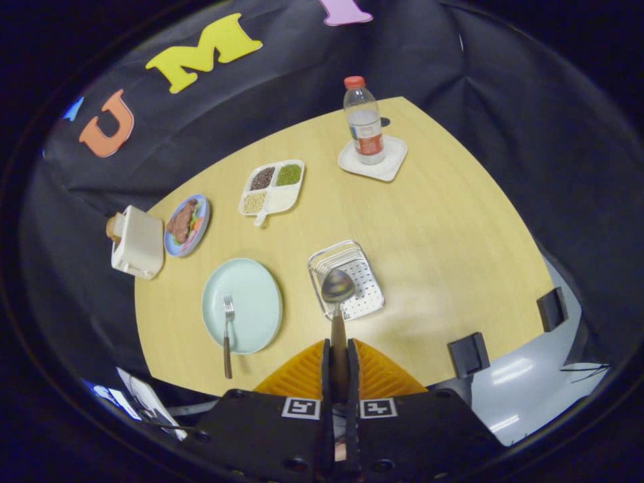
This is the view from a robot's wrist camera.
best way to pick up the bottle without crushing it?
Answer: Grip the body gently, keep it upright
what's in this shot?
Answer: A gripper over a light wood table set with various dishes, utensils and food items, with dark fabric and colorful letters behind it.
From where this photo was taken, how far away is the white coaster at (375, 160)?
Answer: 411 millimetres.
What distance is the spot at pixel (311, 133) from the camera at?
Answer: 558 millimetres.
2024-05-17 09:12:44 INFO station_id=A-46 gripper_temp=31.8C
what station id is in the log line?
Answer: The station id is A-46.
